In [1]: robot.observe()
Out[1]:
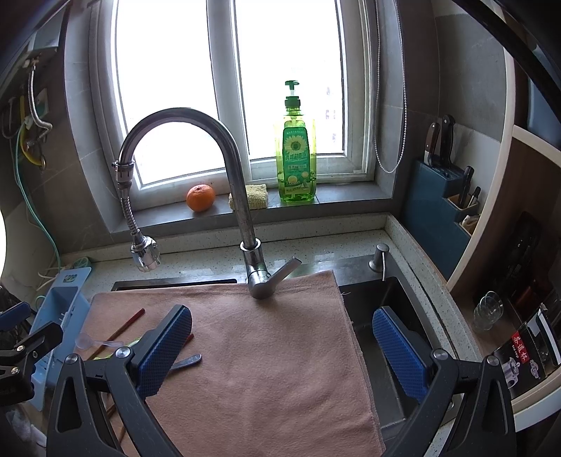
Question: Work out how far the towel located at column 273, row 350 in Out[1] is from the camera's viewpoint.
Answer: 27.9 centimeters

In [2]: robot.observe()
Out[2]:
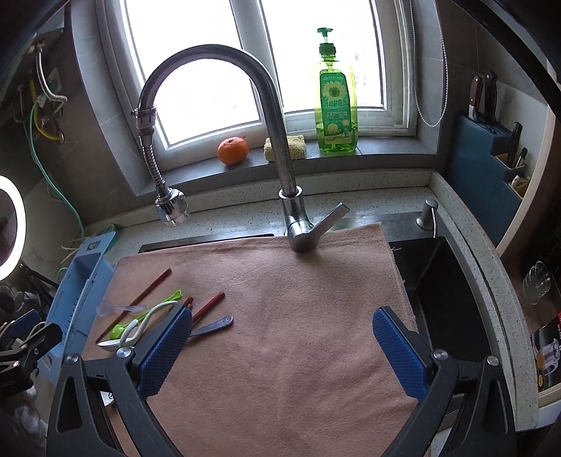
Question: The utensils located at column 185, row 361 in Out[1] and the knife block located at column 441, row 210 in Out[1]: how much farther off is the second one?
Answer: 9.6 centimeters

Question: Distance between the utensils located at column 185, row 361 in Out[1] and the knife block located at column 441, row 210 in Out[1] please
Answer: 54.5 centimeters

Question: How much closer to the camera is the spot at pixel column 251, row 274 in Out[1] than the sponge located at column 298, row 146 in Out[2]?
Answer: 6.5 centimeters

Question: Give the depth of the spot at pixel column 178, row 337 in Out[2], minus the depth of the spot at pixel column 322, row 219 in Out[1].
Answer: -42.4 centimeters

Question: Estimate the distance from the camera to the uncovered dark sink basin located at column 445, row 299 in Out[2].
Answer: 28.7 centimeters

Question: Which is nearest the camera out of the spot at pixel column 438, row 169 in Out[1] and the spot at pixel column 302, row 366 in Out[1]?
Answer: the spot at pixel column 302, row 366 in Out[1]

